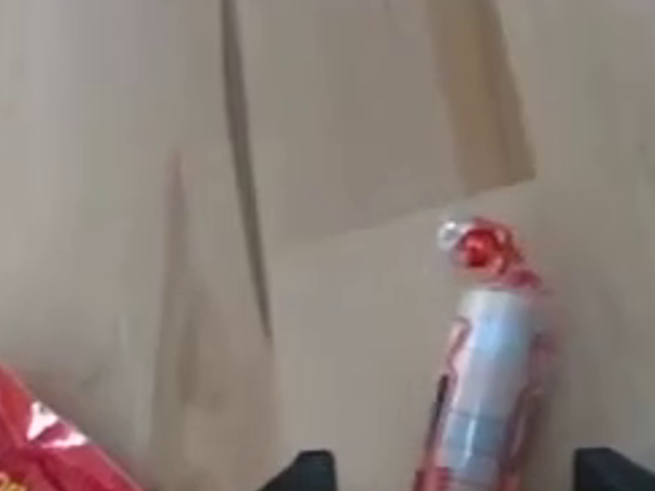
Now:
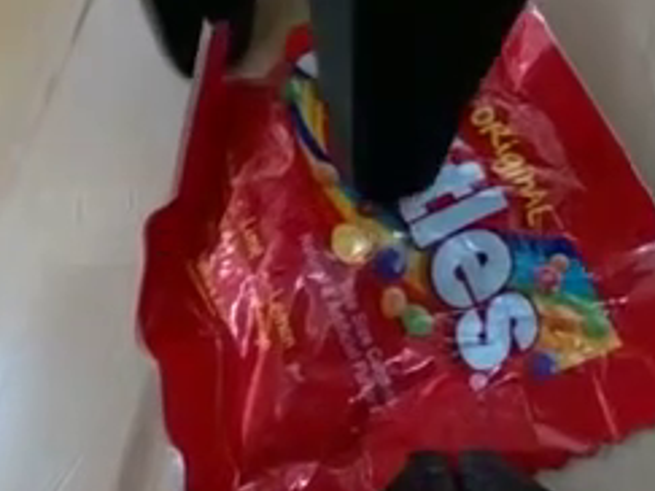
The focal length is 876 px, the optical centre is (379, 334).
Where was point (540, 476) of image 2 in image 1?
on the gripper
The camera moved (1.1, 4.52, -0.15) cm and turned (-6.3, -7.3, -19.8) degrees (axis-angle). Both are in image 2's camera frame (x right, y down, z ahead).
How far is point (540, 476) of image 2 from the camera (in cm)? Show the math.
Match in image 1: it moves with the camera, so can't triangulate
Depth ≈ 9.8 cm
